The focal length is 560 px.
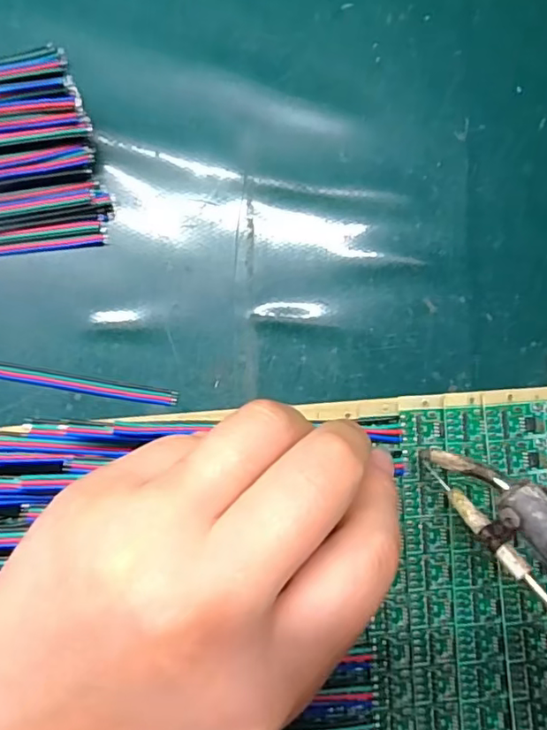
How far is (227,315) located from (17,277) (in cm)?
8.3

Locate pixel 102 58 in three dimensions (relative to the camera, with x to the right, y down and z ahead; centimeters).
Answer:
(-7.0, -12.6, 23.2)

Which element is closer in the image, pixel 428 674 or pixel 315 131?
pixel 428 674

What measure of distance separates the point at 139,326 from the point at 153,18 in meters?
0.13

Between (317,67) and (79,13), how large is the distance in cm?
10.2

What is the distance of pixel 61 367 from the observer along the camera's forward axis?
221 millimetres

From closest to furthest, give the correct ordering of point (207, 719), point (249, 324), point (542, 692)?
point (207, 719) → point (542, 692) → point (249, 324)

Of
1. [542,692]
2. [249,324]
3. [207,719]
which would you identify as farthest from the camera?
[249,324]

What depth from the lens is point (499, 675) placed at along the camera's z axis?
0.19 m

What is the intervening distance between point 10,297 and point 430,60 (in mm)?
208

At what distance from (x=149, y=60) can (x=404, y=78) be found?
0.11 m

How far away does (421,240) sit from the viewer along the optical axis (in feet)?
0.80

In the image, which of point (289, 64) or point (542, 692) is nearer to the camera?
point (542, 692)

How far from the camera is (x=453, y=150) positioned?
25.1 cm

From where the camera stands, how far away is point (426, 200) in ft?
0.81

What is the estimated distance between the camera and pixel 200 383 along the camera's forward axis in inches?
9.00

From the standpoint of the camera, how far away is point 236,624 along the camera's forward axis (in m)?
0.11

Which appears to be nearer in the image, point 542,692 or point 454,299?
point 542,692

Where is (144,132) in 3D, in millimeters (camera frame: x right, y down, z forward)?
(-53, -96, 232)

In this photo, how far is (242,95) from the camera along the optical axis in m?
0.24

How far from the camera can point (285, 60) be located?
243 mm

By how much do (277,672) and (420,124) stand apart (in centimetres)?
22.6

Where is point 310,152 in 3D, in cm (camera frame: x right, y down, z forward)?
(1.6, -9.1, 24.1)
